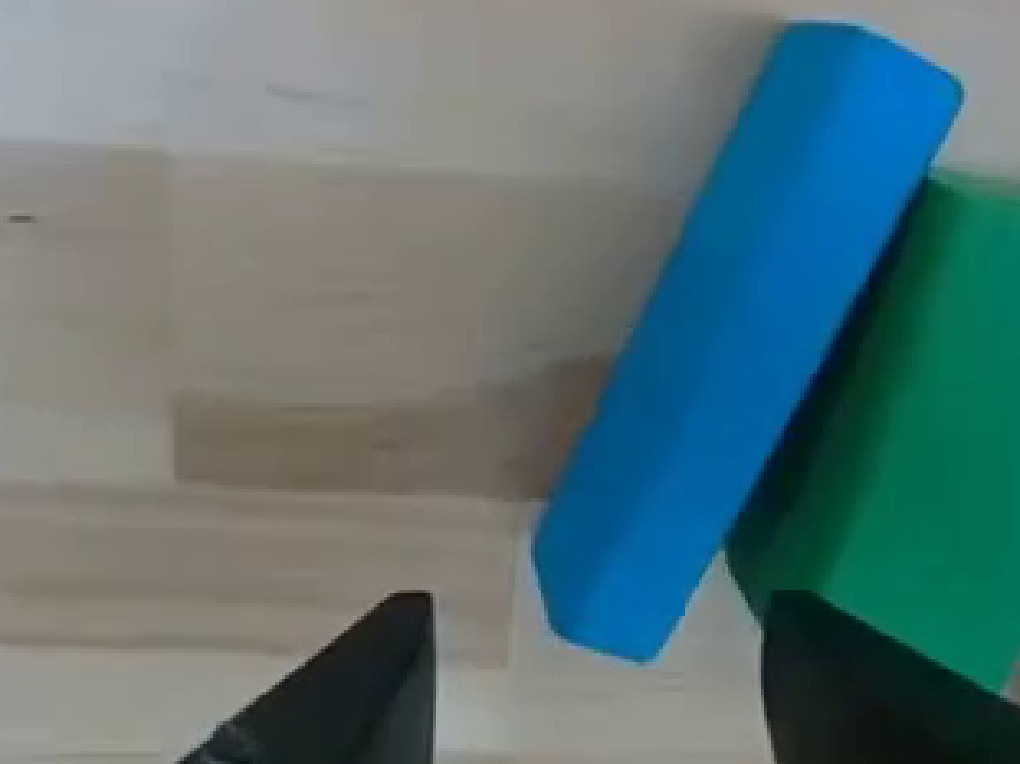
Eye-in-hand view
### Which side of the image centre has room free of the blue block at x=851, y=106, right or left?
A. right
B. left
B

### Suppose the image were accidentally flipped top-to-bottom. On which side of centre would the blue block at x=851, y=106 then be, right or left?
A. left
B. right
B

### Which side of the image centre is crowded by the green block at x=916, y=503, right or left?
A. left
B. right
B

